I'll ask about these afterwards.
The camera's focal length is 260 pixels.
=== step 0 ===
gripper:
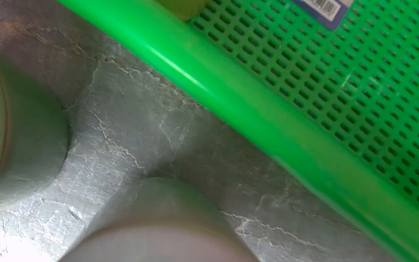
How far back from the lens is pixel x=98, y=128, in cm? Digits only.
16.1

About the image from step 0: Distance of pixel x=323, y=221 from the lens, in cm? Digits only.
19.6

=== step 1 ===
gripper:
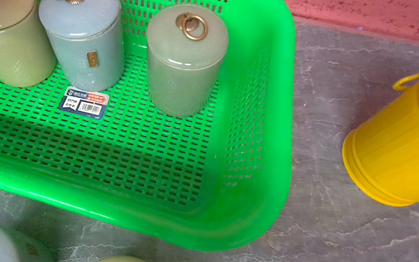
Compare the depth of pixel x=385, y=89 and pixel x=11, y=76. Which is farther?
pixel x=385, y=89

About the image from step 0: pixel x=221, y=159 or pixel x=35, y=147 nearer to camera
pixel x=35, y=147

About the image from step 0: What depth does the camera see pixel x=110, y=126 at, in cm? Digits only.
16.3

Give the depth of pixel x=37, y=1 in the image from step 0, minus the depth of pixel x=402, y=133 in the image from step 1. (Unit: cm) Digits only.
-11.6

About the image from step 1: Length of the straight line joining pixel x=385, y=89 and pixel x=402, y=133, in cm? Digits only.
15.7

